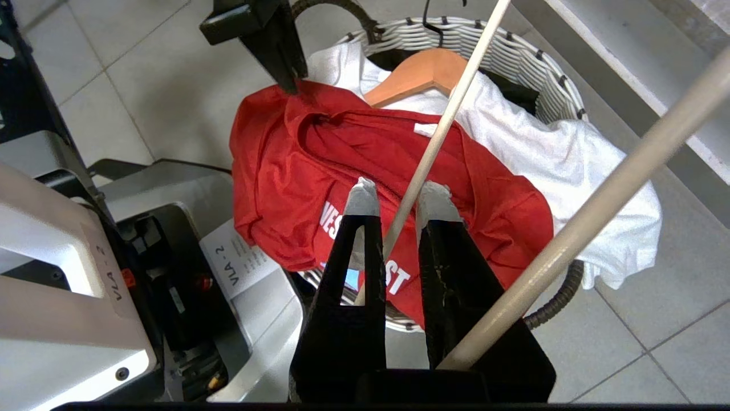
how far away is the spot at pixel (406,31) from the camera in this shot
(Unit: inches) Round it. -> Approximately 18 inches
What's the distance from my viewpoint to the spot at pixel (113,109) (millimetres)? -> Approximately 916 millimetres
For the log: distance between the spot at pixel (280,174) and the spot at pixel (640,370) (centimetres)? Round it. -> Approximately 67 centimetres
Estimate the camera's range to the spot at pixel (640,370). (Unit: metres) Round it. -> Approximately 0.62 metres
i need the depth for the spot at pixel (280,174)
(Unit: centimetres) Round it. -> Approximately 41 centimetres
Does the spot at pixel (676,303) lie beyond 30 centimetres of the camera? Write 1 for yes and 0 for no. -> 1
